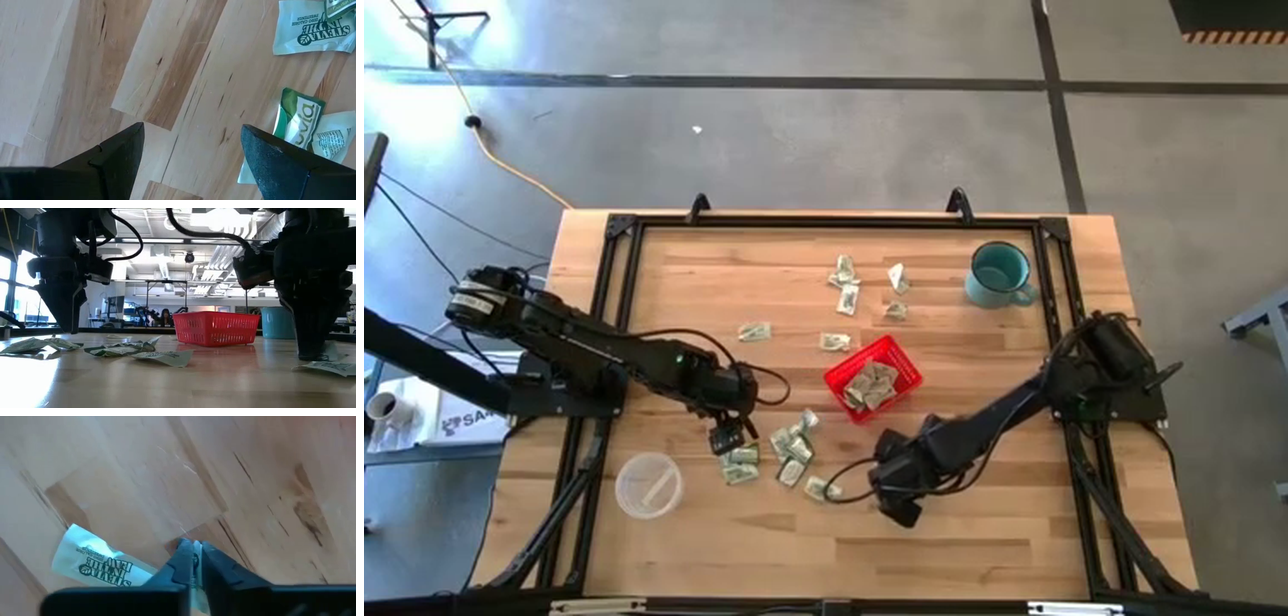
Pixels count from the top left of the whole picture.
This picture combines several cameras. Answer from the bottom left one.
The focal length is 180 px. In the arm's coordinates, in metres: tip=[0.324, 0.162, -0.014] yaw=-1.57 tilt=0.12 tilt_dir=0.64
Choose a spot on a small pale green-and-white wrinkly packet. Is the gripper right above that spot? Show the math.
Small pale green-and-white wrinkly packet: pixel (100, 562)
Where the gripper would land: (198, 547)
Error right in the picture ≈ -0.058 m
Error up in the picture ≈ -0.008 m
Picture right, in the arm's axes = (cos(yaw), sin(yaw)) = (cos(-1.57), sin(-1.57)) = (0.001, -1.000)
Picture up, in the arm's axes = (-sin(yaw), cos(yaw)) = (1.000, 0.001)
Move = error right × picture right + error up × picture up = -0.058 × (0.001, -1.000) + (-0.008) × (1.000, 0.001) = (-0.008, 0.058) m
New position = tip + move = (0.324, 0.162) + (-0.008, 0.058) = (0.316, 0.220) m
Length of the move = √((-0.008)² + 0.058²) = 0.059 m
Lined up (within 0.02 m)? 0.059 ≥ 0.02, so no
